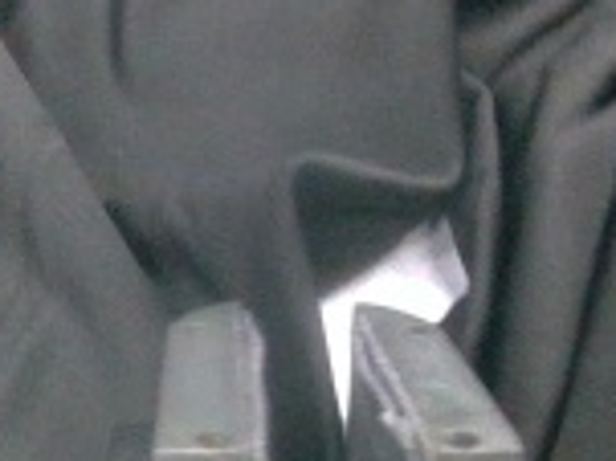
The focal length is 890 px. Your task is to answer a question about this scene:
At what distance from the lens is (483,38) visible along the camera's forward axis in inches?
6.58

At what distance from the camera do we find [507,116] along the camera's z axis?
15.6 cm

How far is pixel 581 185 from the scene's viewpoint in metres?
0.138

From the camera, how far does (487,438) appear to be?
0.076 m

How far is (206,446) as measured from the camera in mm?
74

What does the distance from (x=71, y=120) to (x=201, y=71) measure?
1.02 inches

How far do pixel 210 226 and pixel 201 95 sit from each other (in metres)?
0.032

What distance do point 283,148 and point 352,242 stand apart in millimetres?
22

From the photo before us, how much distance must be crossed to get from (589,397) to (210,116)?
8.1cm

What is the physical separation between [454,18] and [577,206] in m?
0.047

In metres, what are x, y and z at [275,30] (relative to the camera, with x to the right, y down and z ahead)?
(-0.007, -0.037, 0.169)

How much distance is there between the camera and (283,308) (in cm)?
12.9

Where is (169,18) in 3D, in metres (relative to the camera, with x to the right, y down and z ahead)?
(-0.027, -0.040, 0.172)

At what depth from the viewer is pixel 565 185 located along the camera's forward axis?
0.137m

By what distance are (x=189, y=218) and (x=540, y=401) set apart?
0.205 ft

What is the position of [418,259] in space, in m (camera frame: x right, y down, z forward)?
(0.017, 0.005, 0.143)

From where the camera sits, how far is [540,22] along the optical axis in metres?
0.162

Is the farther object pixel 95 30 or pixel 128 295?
pixel 95 30

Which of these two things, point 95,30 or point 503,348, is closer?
point 503,348

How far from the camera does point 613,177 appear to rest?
14.0cm
